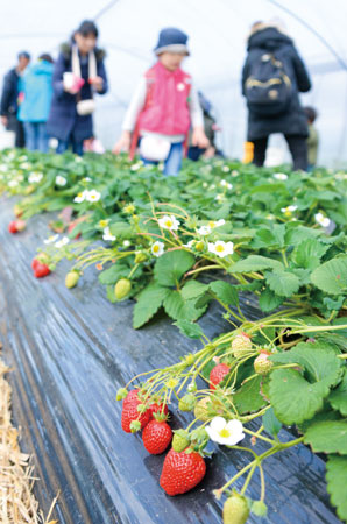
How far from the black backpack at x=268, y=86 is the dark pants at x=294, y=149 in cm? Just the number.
48
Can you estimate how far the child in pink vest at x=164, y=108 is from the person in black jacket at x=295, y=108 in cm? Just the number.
88
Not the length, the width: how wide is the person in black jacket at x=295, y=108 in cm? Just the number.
43
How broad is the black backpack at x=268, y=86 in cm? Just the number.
31
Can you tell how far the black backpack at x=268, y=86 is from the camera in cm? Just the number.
425
